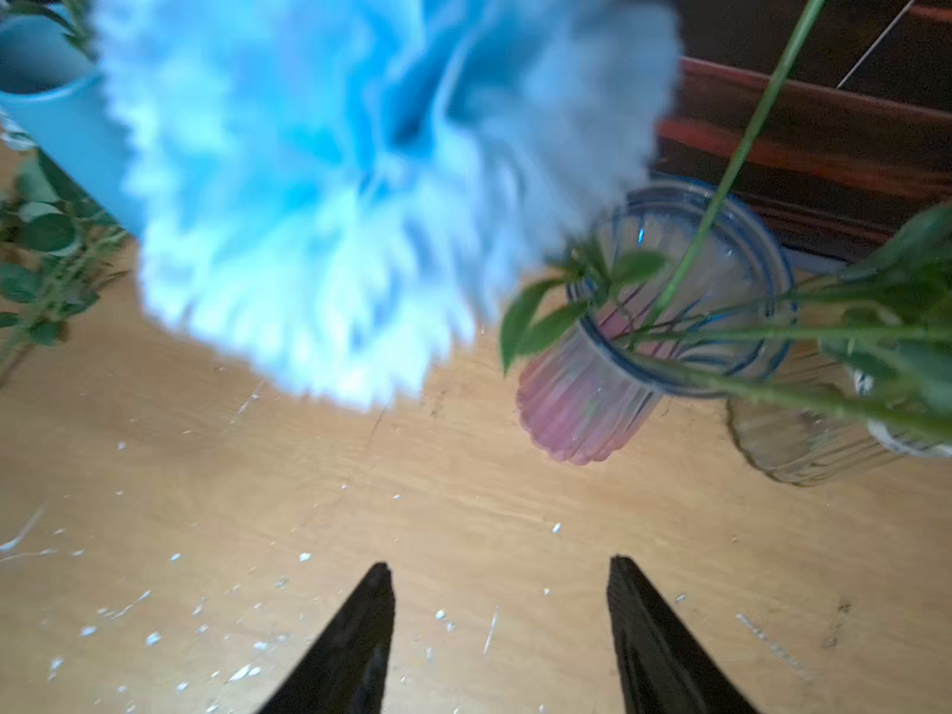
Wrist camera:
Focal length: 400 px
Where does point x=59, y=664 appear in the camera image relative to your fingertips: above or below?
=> In the camera image, point x=59, y=664 is below the fingertips.
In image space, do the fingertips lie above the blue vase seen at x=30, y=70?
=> No.
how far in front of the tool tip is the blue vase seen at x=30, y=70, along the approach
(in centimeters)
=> It's 19.5 centimeters.
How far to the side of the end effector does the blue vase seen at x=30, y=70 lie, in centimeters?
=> Best guess: 25.5 centimeters to the left.
